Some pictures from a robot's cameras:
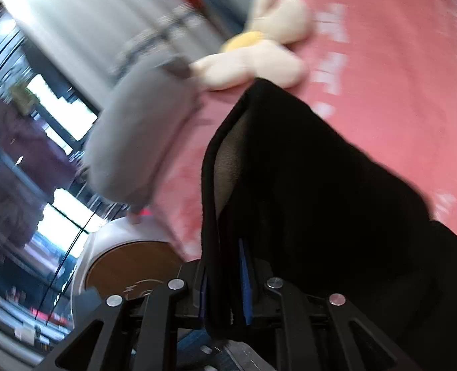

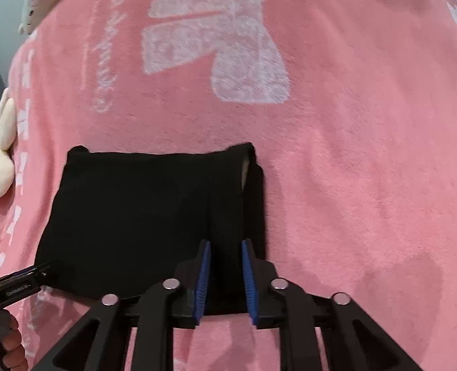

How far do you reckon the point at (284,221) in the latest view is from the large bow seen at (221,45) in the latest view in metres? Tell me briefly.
approx 0.224 meters
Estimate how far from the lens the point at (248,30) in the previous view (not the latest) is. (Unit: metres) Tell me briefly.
About 0.540 meters.
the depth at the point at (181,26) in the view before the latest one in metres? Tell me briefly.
Close to 0.676 meters.
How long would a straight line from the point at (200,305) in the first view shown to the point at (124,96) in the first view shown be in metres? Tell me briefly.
Just about 0.433 meters.
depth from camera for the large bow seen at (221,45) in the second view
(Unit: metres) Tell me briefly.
0.220 meters from the camera.
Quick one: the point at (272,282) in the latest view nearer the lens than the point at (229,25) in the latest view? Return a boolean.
true
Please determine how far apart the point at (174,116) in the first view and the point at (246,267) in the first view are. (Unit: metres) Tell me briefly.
Just about 0.429 meters.
